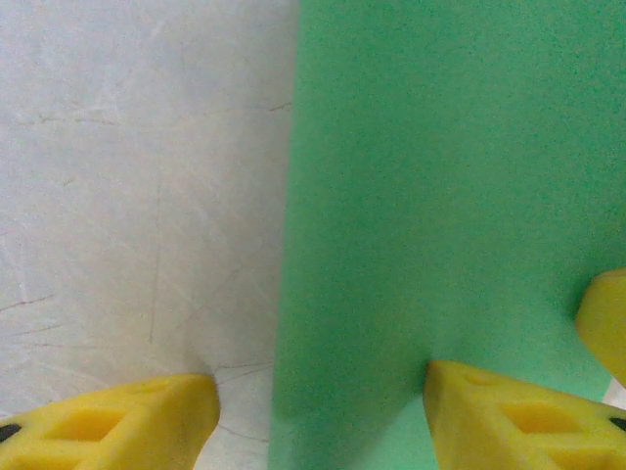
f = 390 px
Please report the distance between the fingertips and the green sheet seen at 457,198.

55 millimetres

